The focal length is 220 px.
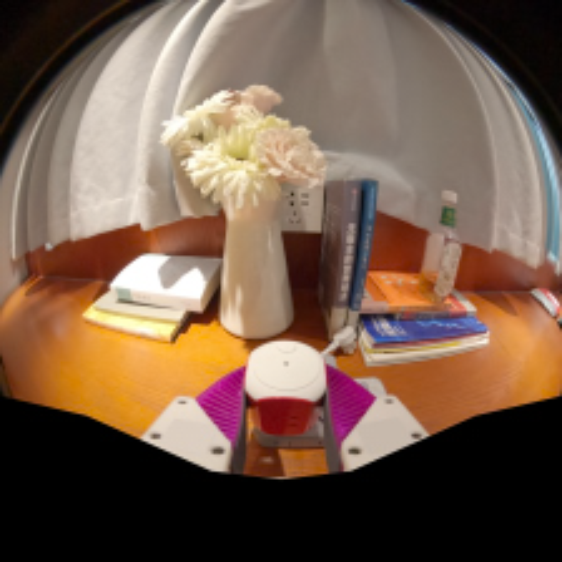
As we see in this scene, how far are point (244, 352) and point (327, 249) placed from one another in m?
0.216

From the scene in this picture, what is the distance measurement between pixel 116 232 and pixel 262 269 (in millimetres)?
500

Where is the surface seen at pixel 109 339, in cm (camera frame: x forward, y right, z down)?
(31.0, -33.1, 11.5)

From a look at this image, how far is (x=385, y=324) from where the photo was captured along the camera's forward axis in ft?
1.104

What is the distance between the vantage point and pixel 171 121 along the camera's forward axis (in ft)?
0.715

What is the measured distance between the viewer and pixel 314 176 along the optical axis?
0.737 ft

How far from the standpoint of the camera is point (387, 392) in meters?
0.239

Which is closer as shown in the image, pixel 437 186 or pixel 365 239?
pixel 365 239

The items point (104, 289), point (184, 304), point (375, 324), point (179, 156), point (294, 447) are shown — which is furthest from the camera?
point (104, 289)

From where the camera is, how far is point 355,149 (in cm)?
38.2

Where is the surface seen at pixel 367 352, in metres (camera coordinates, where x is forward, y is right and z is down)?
(0.300, 0.129, 0.108)

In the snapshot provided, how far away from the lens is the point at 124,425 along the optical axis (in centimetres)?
16.7

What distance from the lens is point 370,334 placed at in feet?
1.032

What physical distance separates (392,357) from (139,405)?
368 mm

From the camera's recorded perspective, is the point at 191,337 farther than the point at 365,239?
Yes

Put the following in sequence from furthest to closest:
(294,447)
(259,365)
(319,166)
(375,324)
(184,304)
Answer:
(184,304)
(375,324)
(319,166)
(294,447)
(259,365)

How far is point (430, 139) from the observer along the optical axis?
31.5 cm

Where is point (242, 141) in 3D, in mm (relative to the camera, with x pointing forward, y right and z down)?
(200, -42, -149)

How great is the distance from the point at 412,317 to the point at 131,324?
20.68 inches

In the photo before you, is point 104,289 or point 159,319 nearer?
point 159,319

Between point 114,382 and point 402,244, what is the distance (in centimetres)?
62.2

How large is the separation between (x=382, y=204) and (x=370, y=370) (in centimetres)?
32.9

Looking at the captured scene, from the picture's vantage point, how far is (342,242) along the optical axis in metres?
0.275
